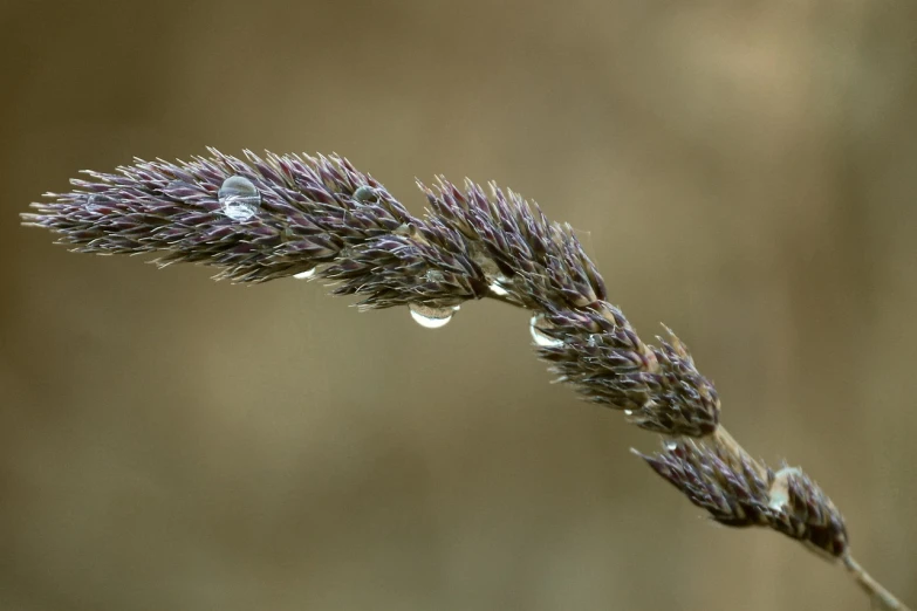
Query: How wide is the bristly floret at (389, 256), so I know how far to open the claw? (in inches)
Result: 0.3
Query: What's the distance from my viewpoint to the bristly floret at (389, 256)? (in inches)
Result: 1.8
